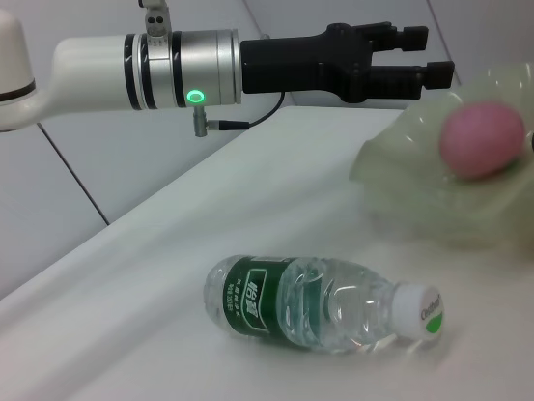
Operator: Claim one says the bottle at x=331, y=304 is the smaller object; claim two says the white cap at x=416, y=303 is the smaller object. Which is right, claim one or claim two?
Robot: Claim two
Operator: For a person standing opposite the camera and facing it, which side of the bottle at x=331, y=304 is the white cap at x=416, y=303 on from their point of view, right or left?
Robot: Left
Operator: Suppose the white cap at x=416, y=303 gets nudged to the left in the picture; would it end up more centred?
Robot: Yes
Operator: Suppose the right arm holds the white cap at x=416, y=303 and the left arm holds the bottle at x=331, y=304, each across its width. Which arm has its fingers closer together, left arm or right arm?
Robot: Right arm
